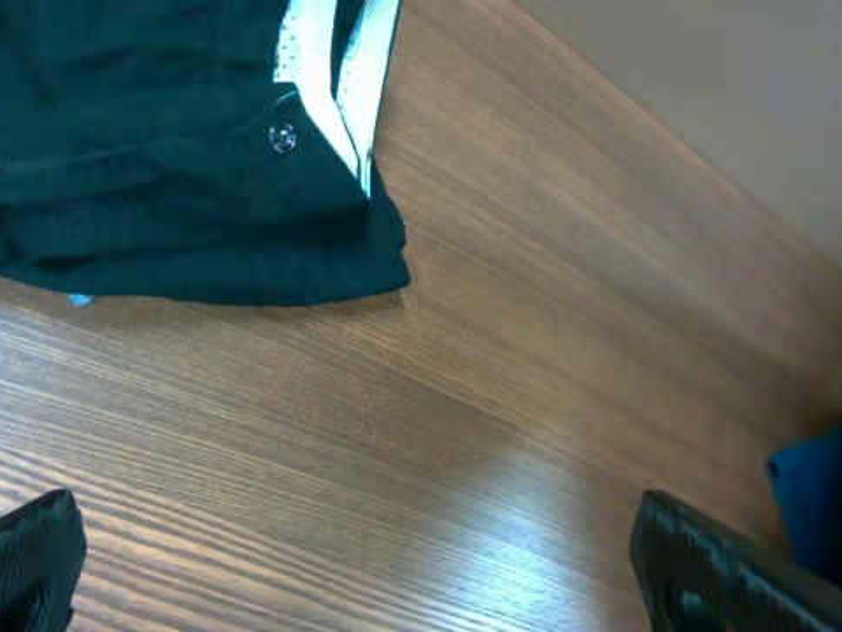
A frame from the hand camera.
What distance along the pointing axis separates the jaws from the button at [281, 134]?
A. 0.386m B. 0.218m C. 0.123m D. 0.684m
B
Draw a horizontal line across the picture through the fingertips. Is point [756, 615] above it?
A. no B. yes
A
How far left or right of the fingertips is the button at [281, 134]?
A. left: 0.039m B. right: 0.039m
A
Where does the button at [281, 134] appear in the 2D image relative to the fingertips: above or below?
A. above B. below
A
